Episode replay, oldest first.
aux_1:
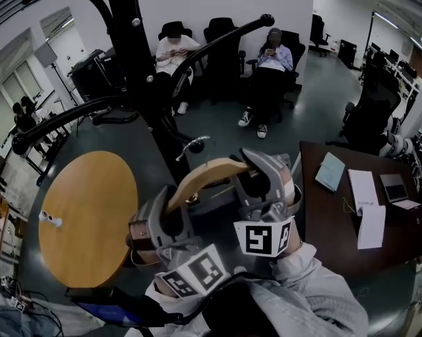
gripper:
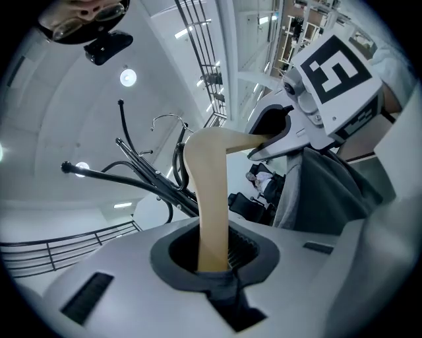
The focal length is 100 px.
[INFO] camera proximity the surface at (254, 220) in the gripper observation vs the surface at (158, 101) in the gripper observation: The surface at (254, 220) in the gripper observation
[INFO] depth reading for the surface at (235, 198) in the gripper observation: 2.36 m
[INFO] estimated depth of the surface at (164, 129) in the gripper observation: 4.94 m
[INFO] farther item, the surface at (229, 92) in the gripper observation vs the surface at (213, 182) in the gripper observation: The surface at (229, 92) in the gripper observation
